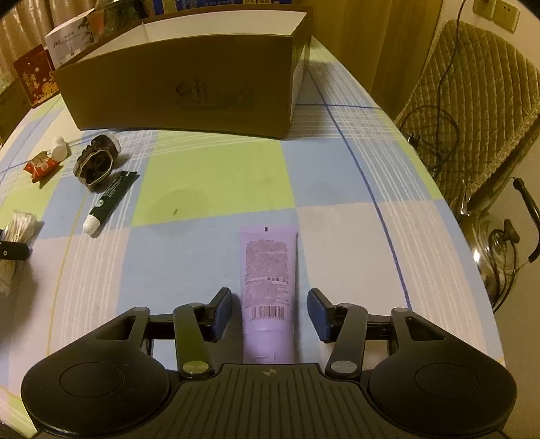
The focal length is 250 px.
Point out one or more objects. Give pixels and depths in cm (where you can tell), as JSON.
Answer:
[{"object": "metal kettle", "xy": [489, 243]}, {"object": "quilted chair", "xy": [479, 111]}, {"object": "purple tube", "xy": [268, 283], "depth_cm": 14.1}, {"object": "brown cardboard box", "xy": [188, 77], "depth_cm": 20.9}]

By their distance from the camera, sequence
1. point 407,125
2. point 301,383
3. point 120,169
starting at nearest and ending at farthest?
point 301,383, point 120,169, point 407,125

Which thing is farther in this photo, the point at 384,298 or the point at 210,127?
the point at 210,127

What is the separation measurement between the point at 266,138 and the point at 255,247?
148 millimetres

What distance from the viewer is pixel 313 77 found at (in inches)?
13.94

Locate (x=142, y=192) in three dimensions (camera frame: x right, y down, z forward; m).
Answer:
(-0.124, -0.041, 0.224)

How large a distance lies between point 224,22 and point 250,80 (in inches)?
10.49

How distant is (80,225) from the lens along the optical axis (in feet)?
0.67

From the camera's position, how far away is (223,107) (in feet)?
0.78

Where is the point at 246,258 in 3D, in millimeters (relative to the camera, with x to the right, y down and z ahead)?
(-14, 16, 161)

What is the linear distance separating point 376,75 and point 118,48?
0.77 m

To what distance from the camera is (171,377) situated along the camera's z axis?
55 millimetres

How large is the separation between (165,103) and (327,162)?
0.19 metres

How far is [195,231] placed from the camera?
0.20 meters

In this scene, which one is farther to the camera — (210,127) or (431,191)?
(210,127)

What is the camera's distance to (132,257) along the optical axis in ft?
0.61

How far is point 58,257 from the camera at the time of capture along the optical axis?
0.602 ft

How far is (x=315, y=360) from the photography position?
0.485 feet
